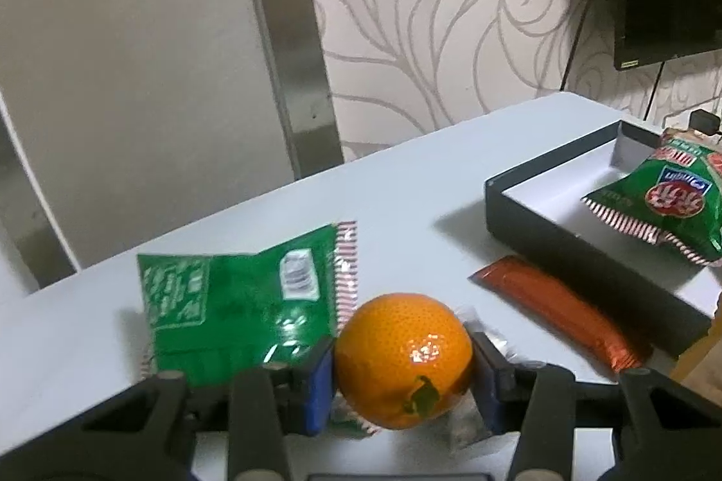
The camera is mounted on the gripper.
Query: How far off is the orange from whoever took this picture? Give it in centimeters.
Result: about 12.3 cm
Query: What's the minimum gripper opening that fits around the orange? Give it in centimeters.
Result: about 3.9 cm
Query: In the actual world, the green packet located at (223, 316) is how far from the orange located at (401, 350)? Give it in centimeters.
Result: about 11.8 cm
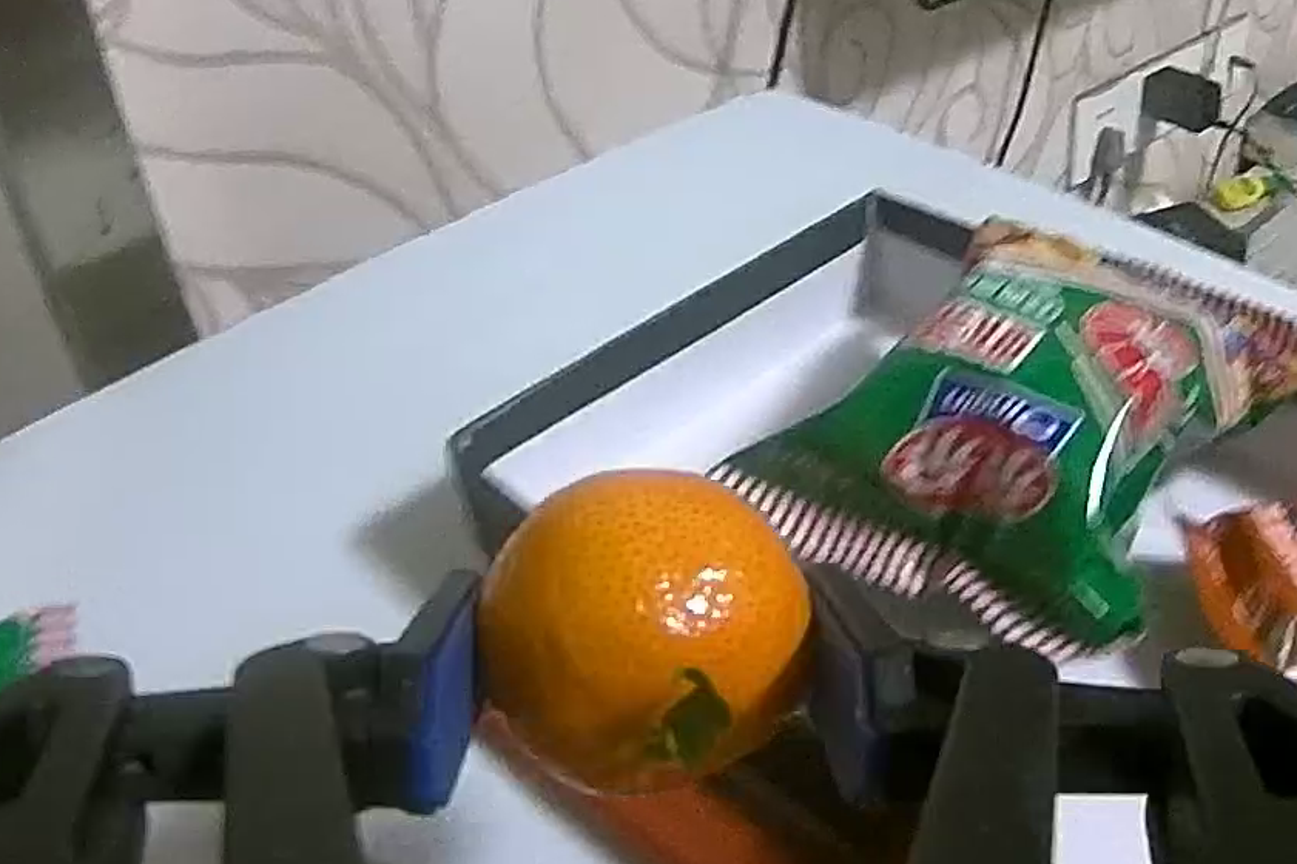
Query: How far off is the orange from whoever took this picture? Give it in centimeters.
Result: about 12.3 cm
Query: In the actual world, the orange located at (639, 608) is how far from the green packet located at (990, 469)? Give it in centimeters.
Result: about 13.5 cm
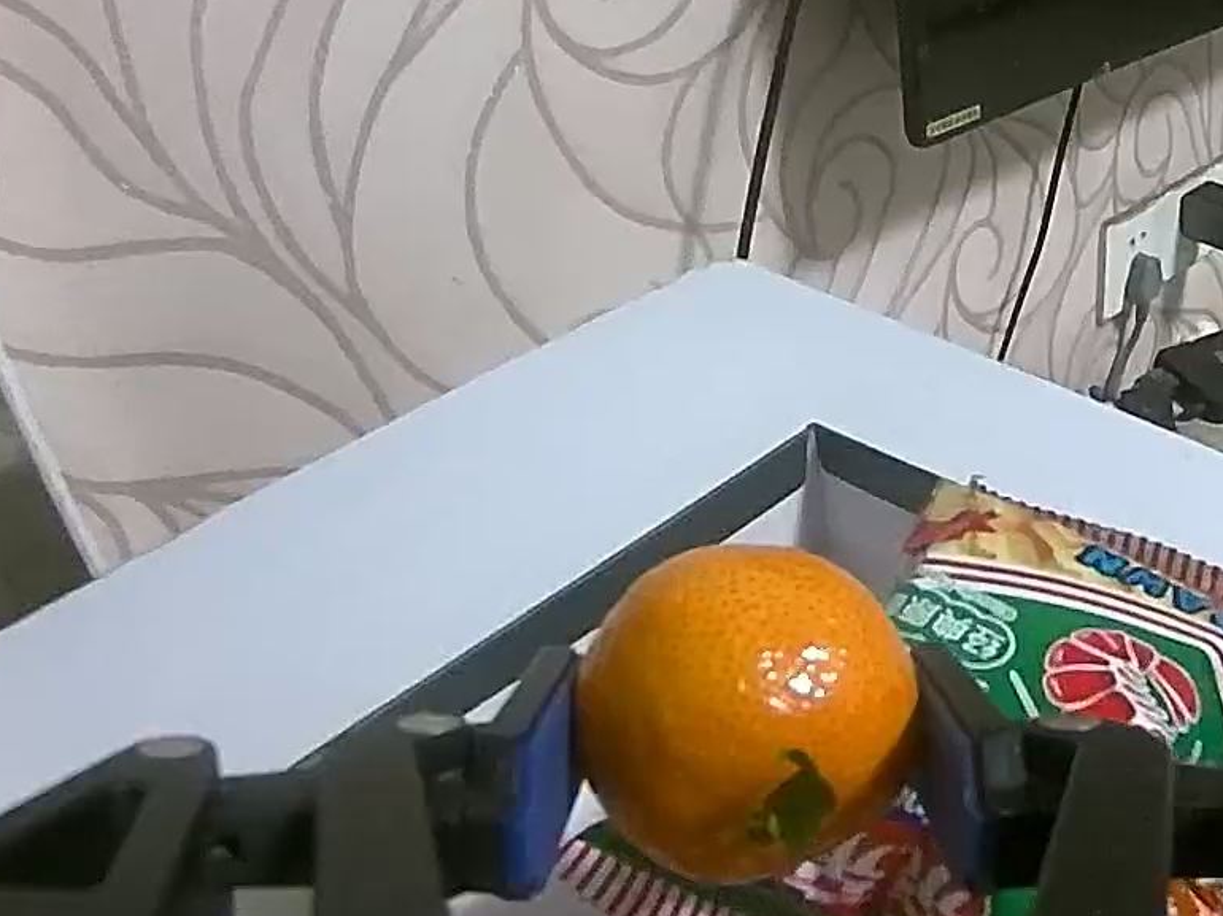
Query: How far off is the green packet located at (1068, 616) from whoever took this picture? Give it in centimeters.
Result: about 20.0 cm
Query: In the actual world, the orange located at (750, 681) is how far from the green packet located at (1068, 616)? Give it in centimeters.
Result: about 9.7 cm
